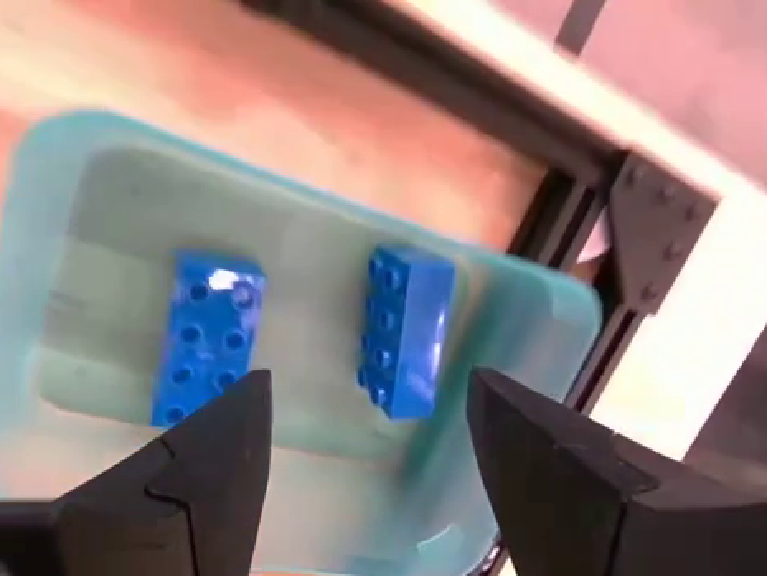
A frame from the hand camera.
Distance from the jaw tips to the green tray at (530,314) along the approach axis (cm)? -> 11 cm
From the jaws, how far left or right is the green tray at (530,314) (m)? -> Right by 0.07 m
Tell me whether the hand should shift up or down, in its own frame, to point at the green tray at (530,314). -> Down
